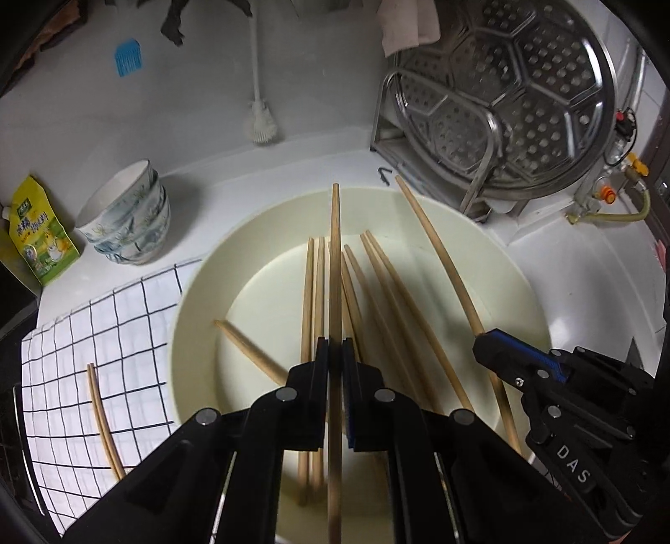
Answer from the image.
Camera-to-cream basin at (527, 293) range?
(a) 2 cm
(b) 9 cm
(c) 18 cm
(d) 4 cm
c
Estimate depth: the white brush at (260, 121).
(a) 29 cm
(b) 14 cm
a
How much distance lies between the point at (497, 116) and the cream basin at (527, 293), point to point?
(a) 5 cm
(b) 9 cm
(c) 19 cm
c
